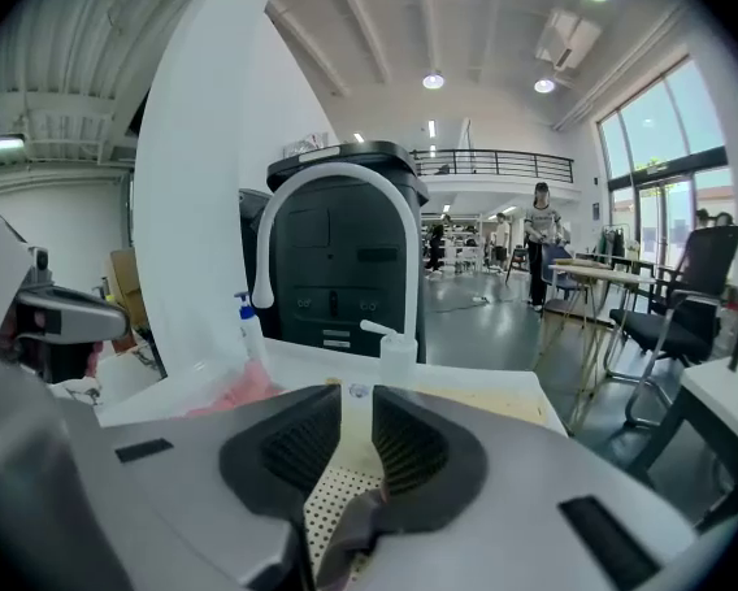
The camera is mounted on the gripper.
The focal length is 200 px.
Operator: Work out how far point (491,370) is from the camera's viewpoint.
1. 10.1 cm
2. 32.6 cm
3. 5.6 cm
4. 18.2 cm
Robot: 2.
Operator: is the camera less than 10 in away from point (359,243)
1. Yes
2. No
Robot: 2.
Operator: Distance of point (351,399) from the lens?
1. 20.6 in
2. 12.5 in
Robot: 2.
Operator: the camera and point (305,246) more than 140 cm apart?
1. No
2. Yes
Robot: 1.
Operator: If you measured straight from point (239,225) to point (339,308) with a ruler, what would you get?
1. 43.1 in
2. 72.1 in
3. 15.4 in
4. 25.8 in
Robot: 3.
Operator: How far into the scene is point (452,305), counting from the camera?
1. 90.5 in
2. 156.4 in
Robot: 1.
